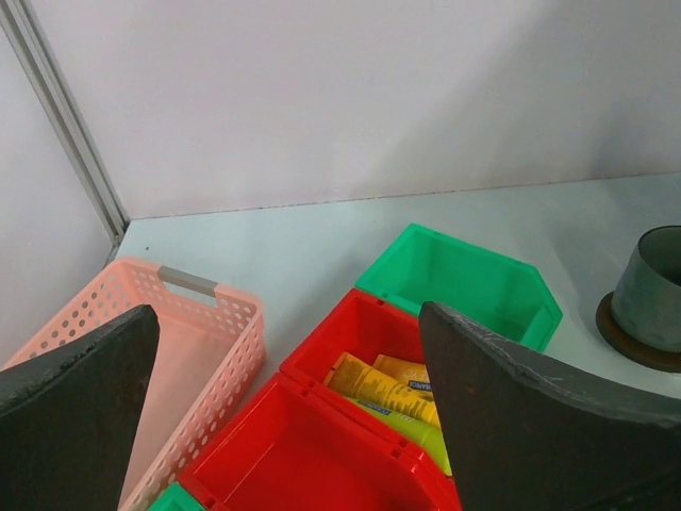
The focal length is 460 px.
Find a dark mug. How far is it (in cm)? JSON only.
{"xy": [675, 302], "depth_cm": 38.7}
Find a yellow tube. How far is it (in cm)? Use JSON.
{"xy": [355, 380], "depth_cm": 45.2}
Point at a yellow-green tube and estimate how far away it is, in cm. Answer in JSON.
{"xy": [415, 430], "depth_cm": 37.0}
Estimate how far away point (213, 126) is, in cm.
65.5
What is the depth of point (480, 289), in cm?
51.2
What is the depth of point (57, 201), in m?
0.637
